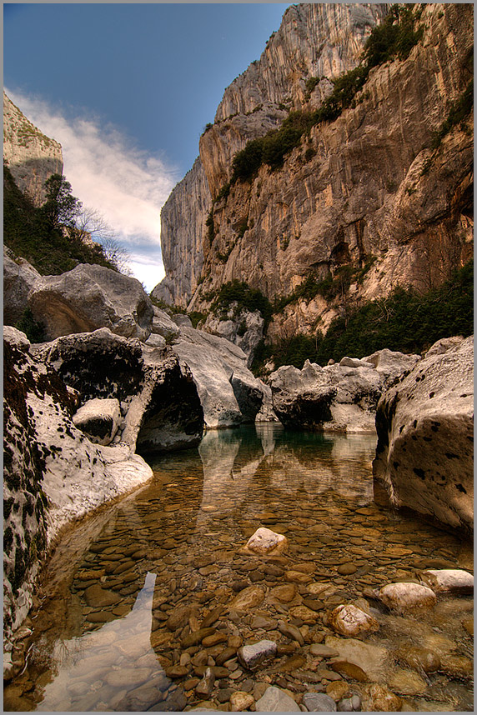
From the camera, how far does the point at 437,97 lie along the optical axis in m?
22.6

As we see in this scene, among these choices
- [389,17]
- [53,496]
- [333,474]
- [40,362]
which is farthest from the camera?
[389,17]

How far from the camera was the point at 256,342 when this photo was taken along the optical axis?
116 ft

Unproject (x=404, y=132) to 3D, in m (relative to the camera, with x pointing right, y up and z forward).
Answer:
(11.45, 15.55, 24.36)

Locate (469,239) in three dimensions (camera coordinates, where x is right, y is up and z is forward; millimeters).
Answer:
(13702, 7012, 20922)

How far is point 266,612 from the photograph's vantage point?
1863mm

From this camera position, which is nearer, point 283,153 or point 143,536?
point 143,536

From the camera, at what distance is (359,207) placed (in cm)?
2788

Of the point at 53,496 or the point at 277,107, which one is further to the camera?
the point at 277,107

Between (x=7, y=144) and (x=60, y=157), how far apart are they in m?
6.83

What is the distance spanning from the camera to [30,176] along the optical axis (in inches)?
1357

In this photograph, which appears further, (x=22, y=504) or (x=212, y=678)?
(x=22, y=504)

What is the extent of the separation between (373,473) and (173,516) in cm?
290

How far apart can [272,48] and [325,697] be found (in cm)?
6555

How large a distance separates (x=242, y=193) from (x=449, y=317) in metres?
30.7

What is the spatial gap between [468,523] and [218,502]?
236 cm

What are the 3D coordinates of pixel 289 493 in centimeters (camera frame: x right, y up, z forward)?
(61, -163, 420)

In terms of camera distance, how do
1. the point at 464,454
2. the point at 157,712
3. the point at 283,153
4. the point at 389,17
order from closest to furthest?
the point at 157,712, the point at 464,454, the point at 389,17, the point at 283,153

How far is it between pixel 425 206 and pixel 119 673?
88.8 feet

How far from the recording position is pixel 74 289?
8.93 meters

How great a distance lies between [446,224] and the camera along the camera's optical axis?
22.1 metres

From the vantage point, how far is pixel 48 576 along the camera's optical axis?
2238 mm

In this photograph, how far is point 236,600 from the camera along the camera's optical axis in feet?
6.50
